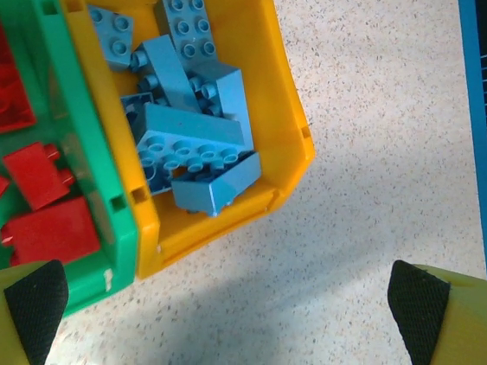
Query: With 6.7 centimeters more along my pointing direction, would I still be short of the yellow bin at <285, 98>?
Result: yes
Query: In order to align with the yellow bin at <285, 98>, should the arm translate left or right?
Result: My answer: right.
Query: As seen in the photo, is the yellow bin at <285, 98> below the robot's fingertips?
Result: No.
